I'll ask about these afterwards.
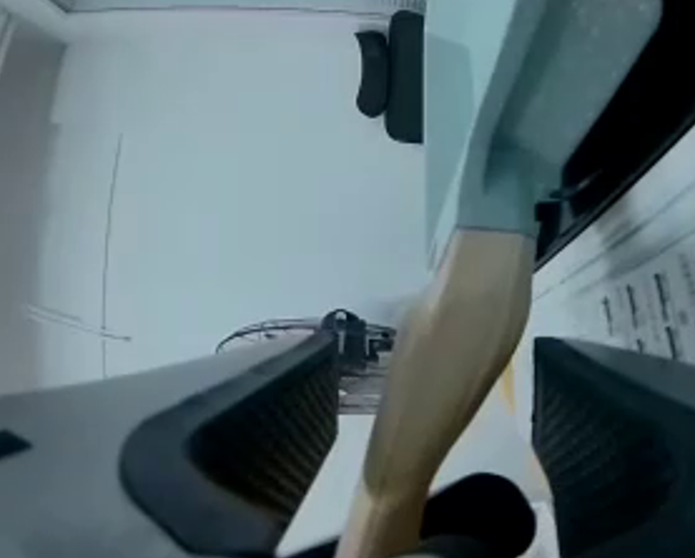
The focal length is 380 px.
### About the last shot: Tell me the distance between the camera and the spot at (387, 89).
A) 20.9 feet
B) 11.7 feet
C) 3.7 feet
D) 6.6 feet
C

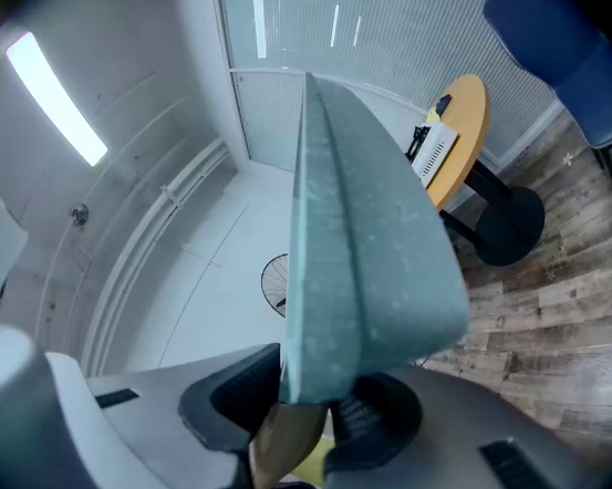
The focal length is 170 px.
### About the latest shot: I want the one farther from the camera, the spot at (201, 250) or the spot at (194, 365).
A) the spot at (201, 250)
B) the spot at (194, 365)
A

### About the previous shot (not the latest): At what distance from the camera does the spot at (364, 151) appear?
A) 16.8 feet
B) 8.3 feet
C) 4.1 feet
C

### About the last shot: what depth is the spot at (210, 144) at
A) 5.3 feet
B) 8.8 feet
A

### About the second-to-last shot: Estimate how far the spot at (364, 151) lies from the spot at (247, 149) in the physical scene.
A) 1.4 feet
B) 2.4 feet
A

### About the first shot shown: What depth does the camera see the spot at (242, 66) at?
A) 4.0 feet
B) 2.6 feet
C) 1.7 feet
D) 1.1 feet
A

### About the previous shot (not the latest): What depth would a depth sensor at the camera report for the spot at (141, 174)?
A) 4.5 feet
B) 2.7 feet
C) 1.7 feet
A

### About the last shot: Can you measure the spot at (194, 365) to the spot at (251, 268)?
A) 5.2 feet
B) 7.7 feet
A

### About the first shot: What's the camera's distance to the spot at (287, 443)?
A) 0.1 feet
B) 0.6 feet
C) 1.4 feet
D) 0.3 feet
D

